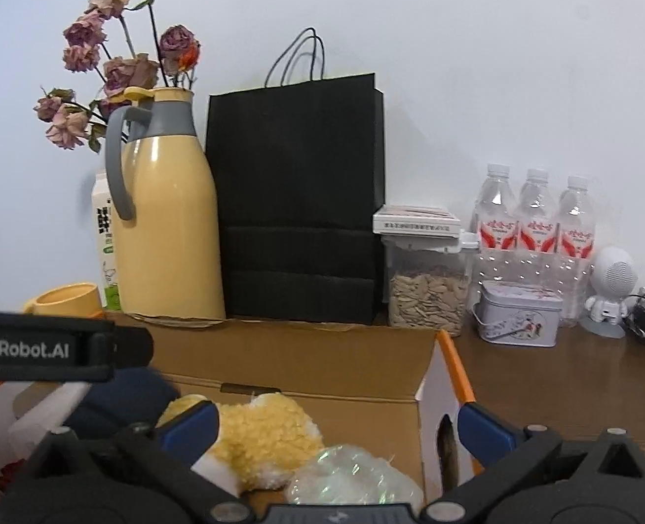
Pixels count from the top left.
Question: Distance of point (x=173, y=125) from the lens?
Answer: Approx. 389 millimeters

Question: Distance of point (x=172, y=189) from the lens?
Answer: Approx. 380 millimeters

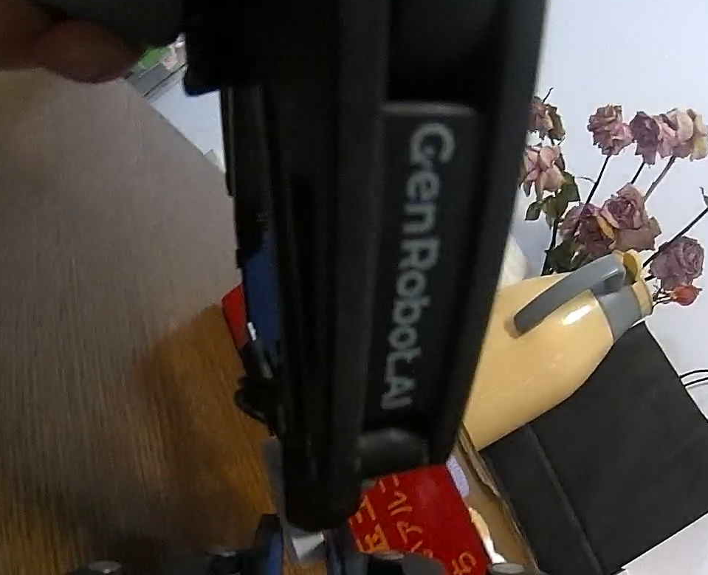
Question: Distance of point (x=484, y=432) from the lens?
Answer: Approx. 541 millimeters

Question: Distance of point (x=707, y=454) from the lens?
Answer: Approx. 511 millimeters

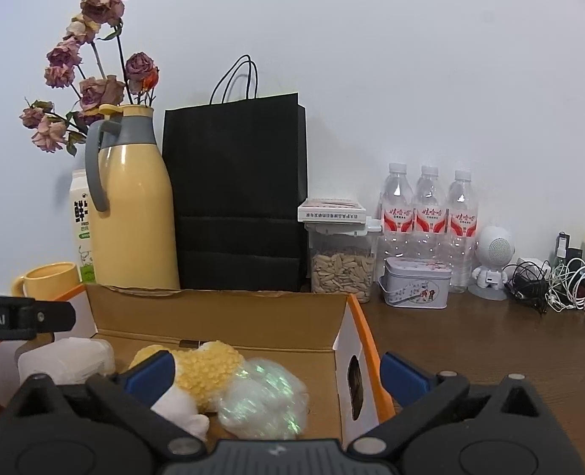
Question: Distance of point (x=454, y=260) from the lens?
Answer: Approx. 520 millimeters

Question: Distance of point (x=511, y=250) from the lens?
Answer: Approx. 483 millimeters

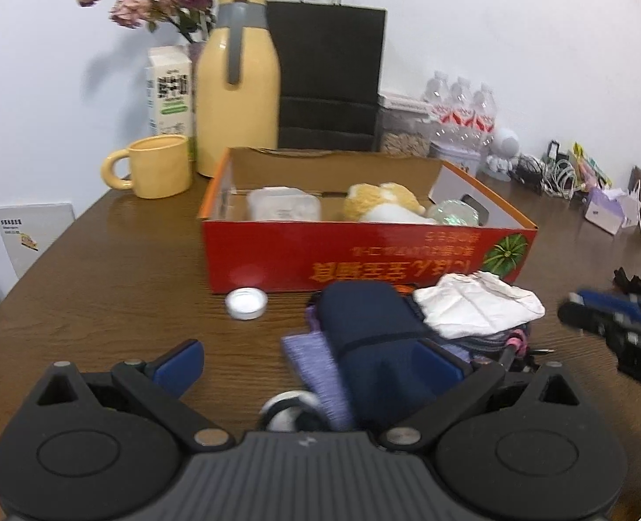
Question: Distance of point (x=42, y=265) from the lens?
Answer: Approx. 273 millimeters

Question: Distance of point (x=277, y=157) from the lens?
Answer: Approx. 430 millimeters

